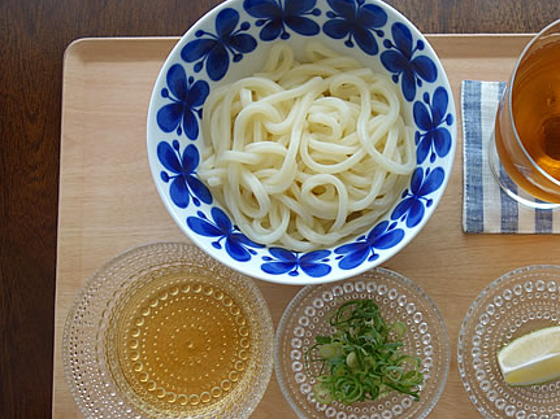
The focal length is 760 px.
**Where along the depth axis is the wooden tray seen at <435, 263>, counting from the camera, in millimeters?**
425 millimeters

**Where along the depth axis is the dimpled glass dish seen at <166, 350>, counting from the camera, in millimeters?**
433 millimeters

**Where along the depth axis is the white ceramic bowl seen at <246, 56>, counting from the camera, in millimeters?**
397 millimeters

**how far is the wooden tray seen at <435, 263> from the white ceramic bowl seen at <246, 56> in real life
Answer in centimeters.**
15.2 centimeters

